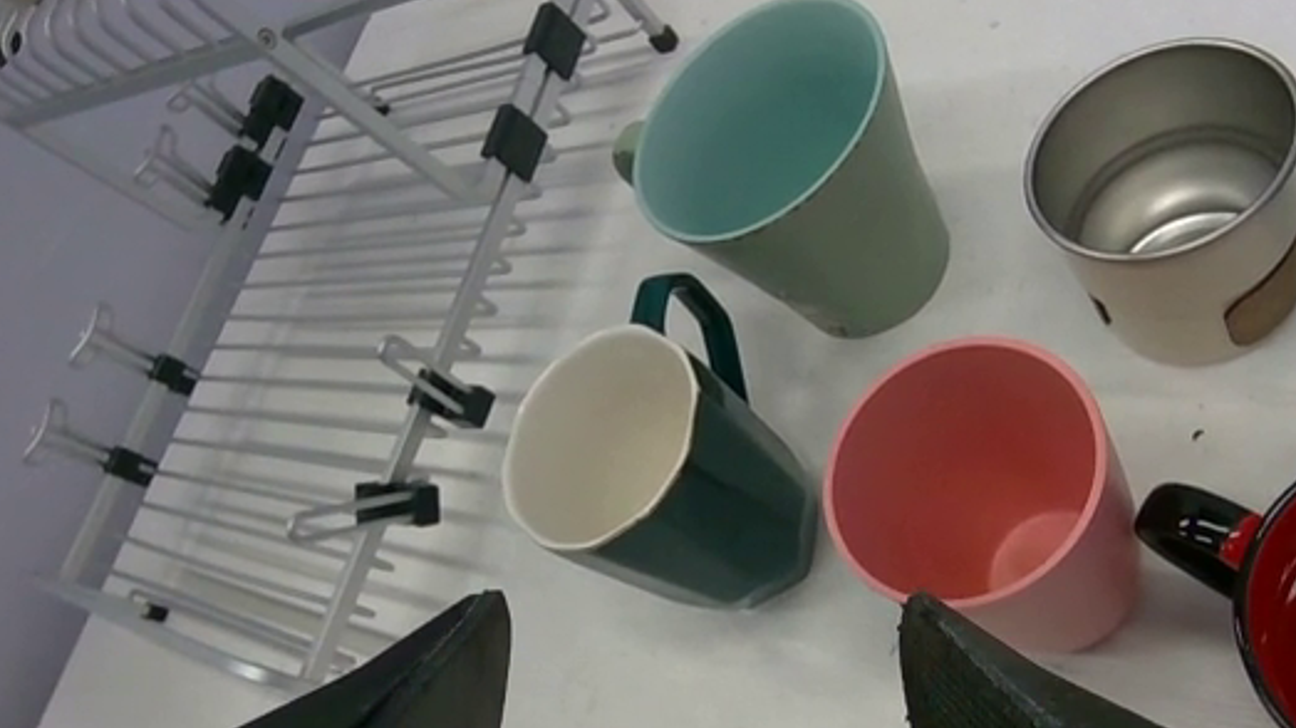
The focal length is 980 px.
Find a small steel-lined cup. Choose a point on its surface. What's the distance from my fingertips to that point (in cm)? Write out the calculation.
Where the fingertips would meet: pixel (699, 590), depth ≈ 14.9 cm
Small steel-lined cup: pixel (1165, 162), depth ≈ 33.7 cm
Ahead = object depth - fingertip depth = 33.7 - 14.9 = 18.8 cm
Right of the fingertips ≈ 16.1 cm
Down from the fingertips ≈ -12.6 cm
Total distance = √(ahead² + right² + down²) = √(18.8² + 16.1² + (-12.6)²) = 27.8 cm
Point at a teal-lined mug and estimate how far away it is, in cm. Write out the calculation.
Pixel: (774, 162)
Opposite edges: (725, 28), (824, 329)
Size in pixels = √((824 - 725)² + (329 - 28)²) = 317 px
Physical size ≈ 12.5 cm
Distance = focal length × physical size / size in pixels = 980 × 12.5 / 317 = 38.6 cm
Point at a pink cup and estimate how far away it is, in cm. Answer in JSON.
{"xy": [977, 489], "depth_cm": 32.8}
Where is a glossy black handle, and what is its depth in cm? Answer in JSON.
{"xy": [657, 290], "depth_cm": 36.2}
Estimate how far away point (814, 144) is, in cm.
41.0
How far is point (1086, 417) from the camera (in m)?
0.251
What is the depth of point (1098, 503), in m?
0.237
